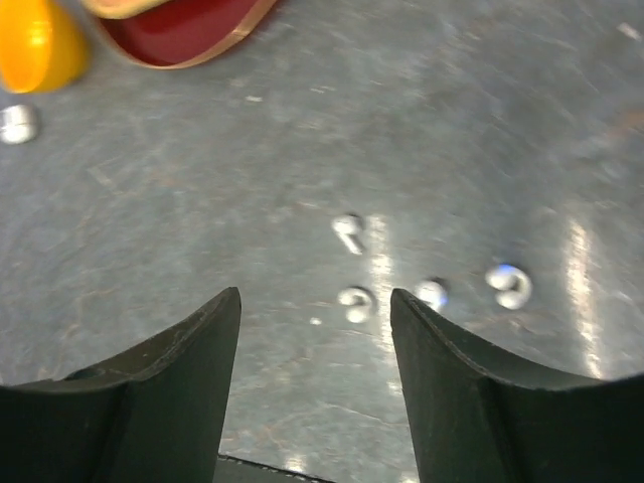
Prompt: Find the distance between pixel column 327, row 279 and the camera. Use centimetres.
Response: It's about 33.4 cm away.

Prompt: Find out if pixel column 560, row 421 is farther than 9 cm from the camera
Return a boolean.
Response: False

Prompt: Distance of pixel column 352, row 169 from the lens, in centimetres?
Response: 31.2 cm.

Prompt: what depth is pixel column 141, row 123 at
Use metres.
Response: It's roughly 0.421 m from the lens.

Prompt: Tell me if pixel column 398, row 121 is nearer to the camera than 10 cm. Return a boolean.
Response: False

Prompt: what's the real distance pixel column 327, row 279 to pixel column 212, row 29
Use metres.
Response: 0.247 m

